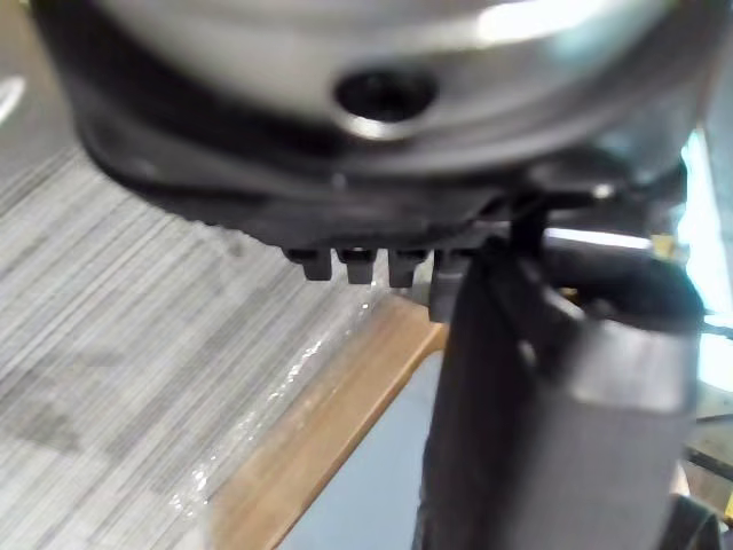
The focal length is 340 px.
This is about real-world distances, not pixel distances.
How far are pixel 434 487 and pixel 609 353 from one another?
52 mm

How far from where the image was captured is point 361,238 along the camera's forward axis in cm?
7.7

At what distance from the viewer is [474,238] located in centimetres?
6.9

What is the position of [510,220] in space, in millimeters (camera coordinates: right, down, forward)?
(23, -13, 60)

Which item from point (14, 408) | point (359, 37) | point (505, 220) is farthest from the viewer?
point (14, 408)

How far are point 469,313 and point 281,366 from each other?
750 mm

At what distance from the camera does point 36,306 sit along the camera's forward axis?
23.00 inches

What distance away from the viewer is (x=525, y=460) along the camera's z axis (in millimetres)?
51

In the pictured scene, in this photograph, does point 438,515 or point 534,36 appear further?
point 438,515

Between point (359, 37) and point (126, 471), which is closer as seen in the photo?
point (359, 37)

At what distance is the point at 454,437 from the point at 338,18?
7.0cm

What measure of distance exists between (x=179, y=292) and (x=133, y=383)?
192 mm

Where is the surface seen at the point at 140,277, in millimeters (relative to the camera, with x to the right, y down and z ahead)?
(-450, -28, 637)

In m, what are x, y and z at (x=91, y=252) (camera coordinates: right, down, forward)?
(-0.515, -0.071, 0.604)

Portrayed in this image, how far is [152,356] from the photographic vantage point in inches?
26.14

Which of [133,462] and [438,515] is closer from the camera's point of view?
[438,515]

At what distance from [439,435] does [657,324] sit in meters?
0.047

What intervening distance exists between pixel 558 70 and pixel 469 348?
0.044m

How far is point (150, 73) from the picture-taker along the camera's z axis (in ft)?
0.137

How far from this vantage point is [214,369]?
710 mm

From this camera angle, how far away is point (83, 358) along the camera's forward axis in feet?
2.020

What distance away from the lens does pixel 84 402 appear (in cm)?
62.5

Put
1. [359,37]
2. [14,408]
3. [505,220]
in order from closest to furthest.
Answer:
[359,37]
[505,220]
[14,408]
